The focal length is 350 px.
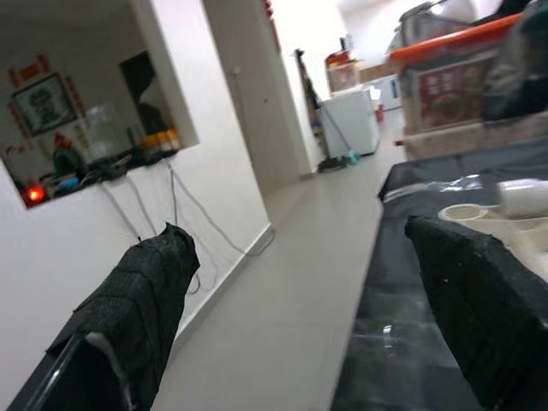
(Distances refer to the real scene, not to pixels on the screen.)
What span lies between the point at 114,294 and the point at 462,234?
7.7cm

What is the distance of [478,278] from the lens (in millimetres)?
73

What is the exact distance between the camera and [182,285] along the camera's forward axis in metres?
0.092

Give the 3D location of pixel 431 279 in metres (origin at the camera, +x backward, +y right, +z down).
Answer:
(-0.092, 0.041, 0.020)

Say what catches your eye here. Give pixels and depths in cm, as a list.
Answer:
- box [457,80]: 107.9 cm

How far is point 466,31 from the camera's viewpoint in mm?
1035

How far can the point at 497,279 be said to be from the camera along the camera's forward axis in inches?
2.65

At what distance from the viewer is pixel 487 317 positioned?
2.74 inches

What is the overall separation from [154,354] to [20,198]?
1.262m

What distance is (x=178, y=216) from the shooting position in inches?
66.55

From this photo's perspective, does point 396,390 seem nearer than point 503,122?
Yes

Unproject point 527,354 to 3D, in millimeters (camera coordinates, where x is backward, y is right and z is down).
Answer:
(-63, 45, 27)

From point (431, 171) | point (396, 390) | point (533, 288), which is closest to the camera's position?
point (533, 288)

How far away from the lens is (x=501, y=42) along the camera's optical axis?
1.012 m

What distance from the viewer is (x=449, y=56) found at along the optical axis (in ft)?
3.510

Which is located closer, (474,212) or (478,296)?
(478,296)

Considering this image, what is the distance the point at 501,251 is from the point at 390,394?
0.816ft

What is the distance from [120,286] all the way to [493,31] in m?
1.264
